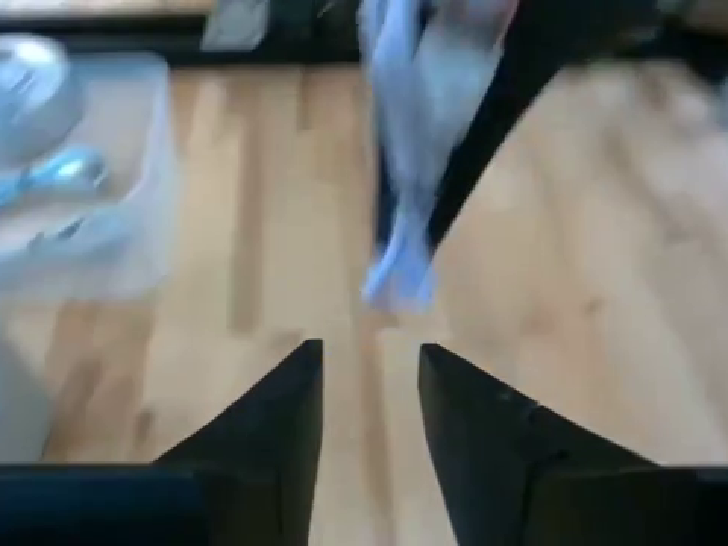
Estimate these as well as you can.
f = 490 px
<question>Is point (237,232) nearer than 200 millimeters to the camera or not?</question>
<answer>No</answer>
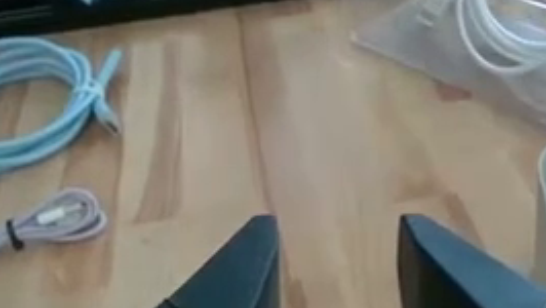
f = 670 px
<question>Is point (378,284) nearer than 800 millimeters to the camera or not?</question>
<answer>Yes</answer>
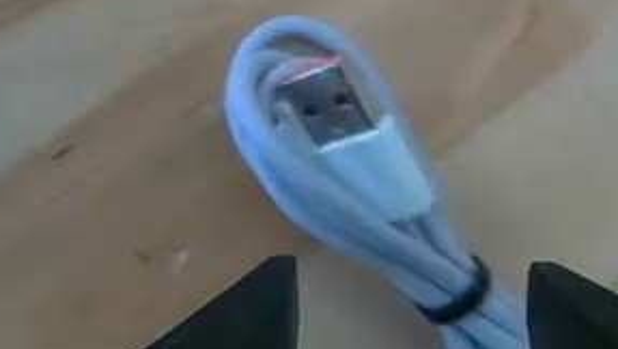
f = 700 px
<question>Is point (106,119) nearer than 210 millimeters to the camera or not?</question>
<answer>Yes</answer>
